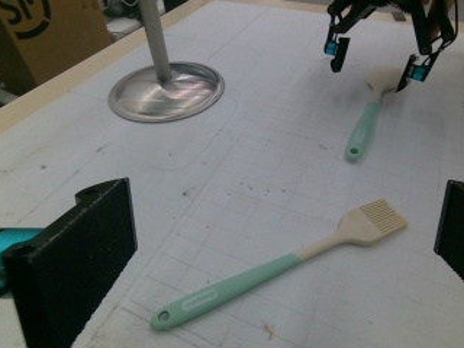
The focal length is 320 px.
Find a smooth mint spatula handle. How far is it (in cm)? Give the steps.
Position in the image: (212, 296)
Edges: (151, 326), (295, 254)
Size in the image = √((295 - 151)² + (326 - 254)²) = 161 px
True size ≈ 11.0 cm
Distance from the camera = focal length × true size / size in the image = 320 × 11.0 / 161 = 21.9 cm
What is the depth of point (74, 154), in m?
0.33
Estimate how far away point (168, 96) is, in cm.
39.2
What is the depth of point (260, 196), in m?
0.28
